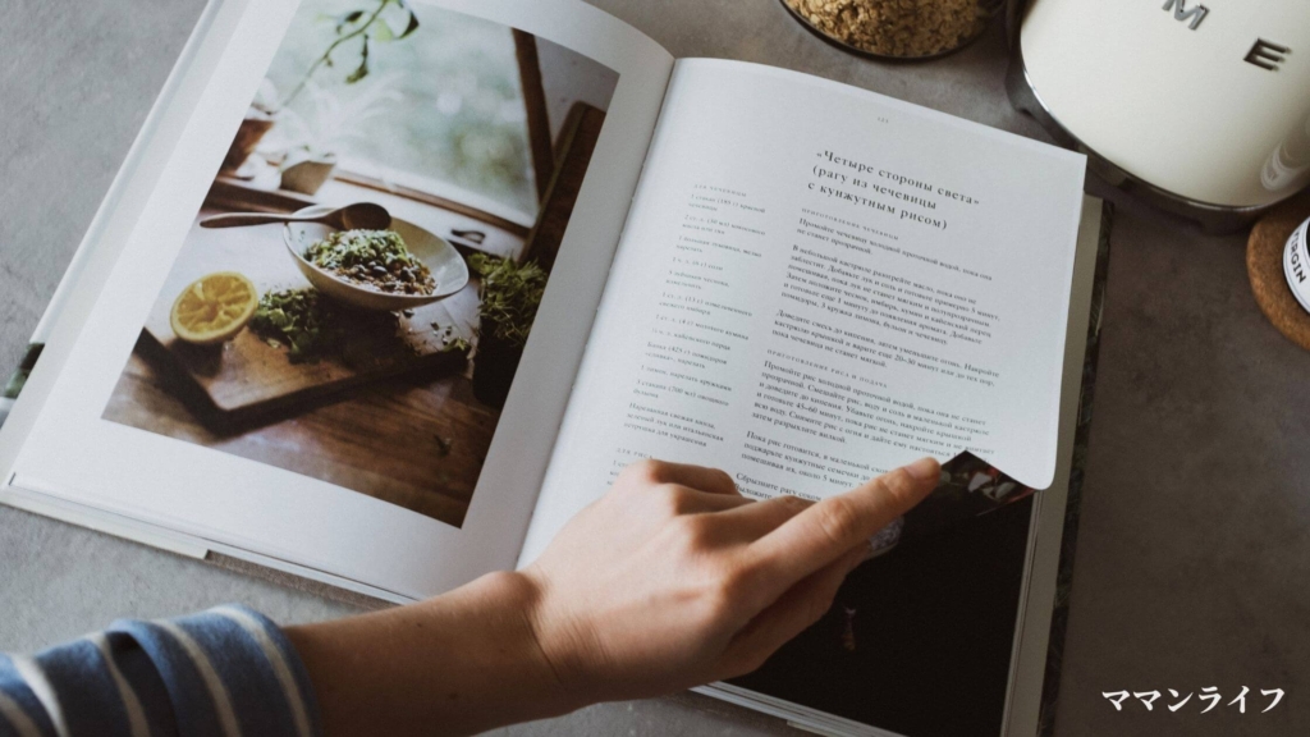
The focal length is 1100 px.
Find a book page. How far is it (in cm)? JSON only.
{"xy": [823, 293], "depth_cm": 43.4}
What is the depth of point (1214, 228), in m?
0.47
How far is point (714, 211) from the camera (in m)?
0.44
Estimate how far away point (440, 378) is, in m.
0.42
